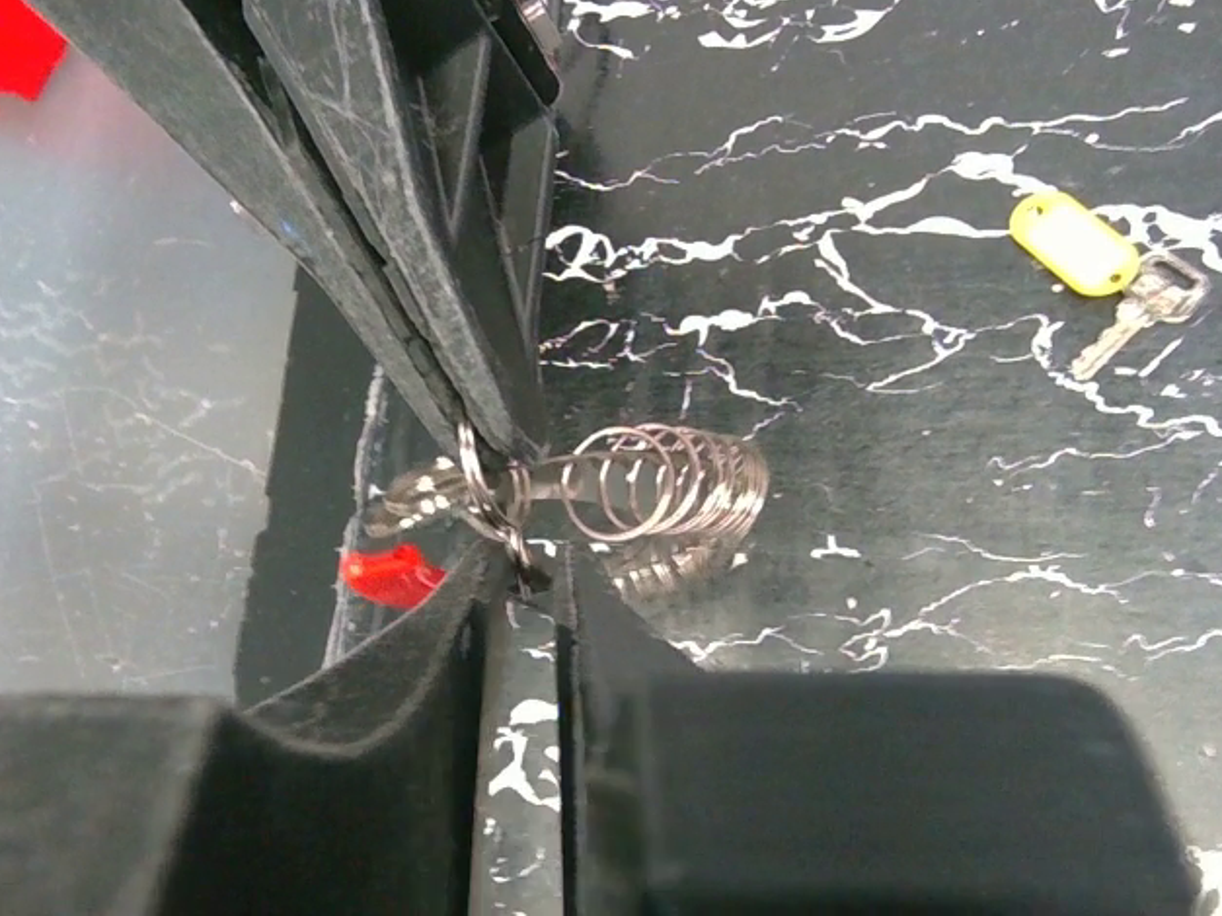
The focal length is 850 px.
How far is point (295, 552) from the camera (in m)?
0.387
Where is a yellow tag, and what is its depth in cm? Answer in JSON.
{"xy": [1059, 232], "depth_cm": 30.2}
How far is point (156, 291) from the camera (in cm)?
46.5
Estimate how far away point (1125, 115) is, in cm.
31.0
